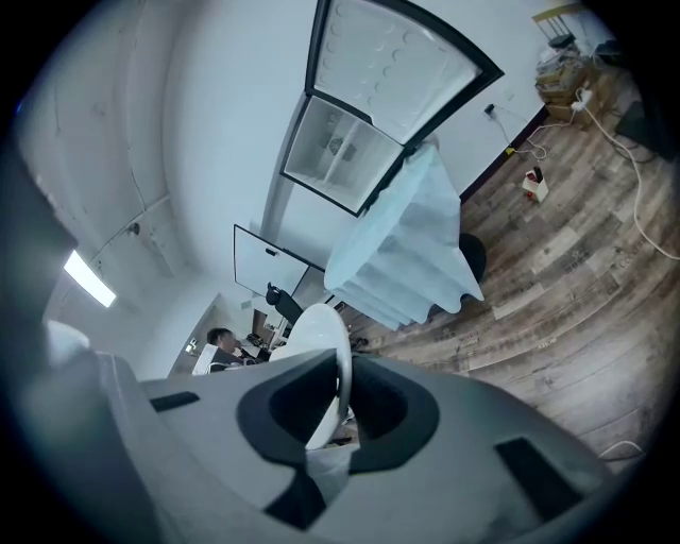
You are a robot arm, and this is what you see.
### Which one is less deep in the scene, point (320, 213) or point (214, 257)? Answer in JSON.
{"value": "point (320, 213)"}

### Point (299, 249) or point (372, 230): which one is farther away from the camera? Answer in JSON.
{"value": "point (299, 249)"}

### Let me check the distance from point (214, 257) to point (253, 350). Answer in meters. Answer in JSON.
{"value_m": 2.39}

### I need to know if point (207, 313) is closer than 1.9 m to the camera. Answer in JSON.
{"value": false}

